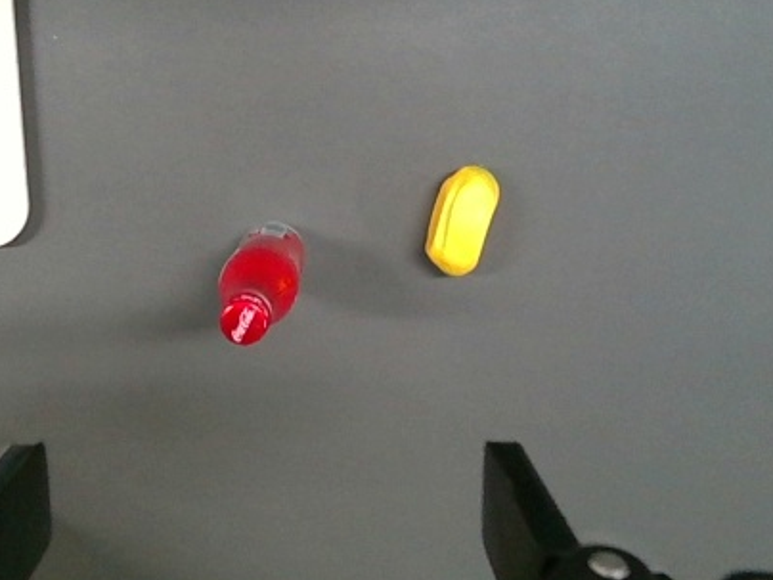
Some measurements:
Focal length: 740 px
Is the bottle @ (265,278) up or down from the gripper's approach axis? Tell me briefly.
Shift down.
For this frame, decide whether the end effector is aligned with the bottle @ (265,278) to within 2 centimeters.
No
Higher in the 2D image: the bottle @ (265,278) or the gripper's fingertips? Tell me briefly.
The bottle @ (265,278) is higher in the 2D image.
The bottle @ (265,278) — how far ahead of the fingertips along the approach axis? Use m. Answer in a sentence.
The forward offset of the bottle @ (265,278) from the gripper's fingertips along the gripper's axis is 0.314 meters.
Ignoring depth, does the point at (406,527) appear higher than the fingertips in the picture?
No.
